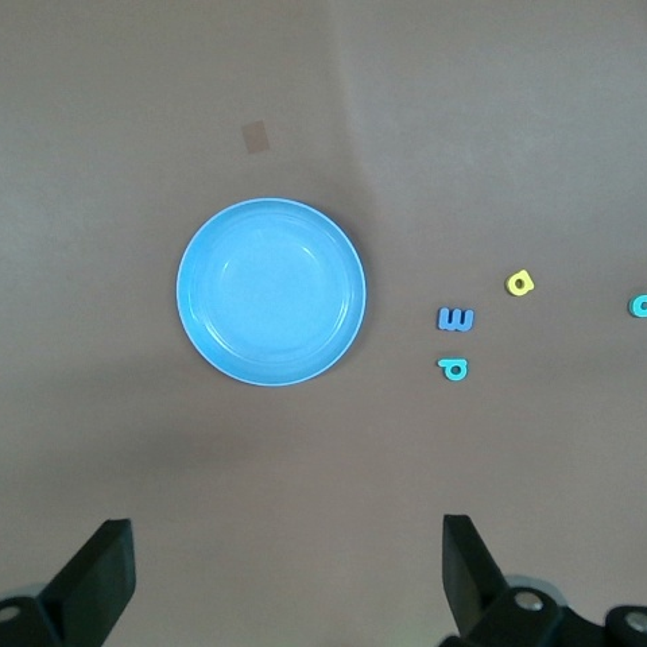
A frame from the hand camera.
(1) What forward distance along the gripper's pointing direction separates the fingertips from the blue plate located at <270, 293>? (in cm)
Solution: 41 cm
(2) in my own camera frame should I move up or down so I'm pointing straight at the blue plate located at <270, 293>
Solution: up
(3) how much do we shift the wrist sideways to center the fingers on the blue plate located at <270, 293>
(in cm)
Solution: left: 5 cm
